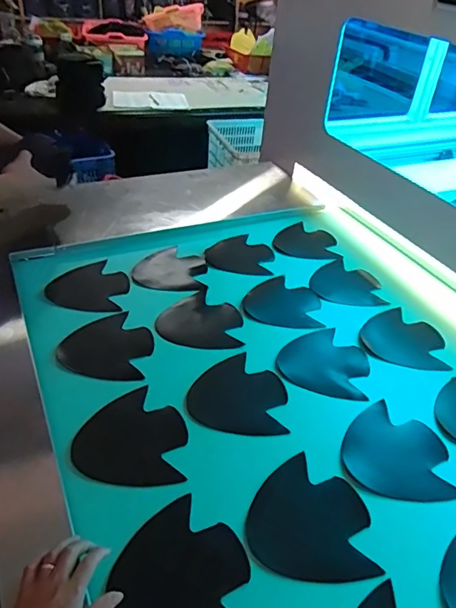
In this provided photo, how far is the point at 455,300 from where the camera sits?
47.19 inches

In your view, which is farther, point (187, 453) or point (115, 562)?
point (187, 453)

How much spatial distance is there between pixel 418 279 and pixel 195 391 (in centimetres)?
70.2

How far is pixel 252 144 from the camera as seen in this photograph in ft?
7.471

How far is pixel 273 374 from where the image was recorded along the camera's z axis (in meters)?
0.957

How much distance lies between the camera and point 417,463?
817mm

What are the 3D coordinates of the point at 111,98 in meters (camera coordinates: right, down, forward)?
(-0.597, -1.058, 2.504)

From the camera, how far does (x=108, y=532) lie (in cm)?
67.2

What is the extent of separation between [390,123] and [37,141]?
4.809 ft

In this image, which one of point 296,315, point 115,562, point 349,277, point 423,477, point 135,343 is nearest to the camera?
point 115,562

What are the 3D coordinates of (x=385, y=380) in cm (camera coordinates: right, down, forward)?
(31.2, 15.1, 96.2)

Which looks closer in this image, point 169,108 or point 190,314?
point 190,314

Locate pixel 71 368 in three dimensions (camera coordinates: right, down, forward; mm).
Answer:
(-300, 124, 932)

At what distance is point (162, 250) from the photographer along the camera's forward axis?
1.297 metres

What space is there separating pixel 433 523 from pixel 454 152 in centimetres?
178.5

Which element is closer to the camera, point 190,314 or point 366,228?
point 190,314

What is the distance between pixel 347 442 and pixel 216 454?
227 mm

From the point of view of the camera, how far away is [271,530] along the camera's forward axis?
701 millimetres

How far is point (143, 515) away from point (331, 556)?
27.2 centimetres

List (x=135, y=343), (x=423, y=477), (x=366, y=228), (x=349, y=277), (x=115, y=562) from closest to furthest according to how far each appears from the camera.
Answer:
1. (x=115, y=562)
2. (x=423, y=477)
3. (x=135, y=343)
4. (x=349, y=277)
5. (x=366, y=228)

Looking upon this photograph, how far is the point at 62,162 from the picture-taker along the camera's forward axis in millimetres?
1220

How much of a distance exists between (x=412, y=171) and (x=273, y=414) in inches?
53.77

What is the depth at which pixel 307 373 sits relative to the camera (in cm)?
97.1
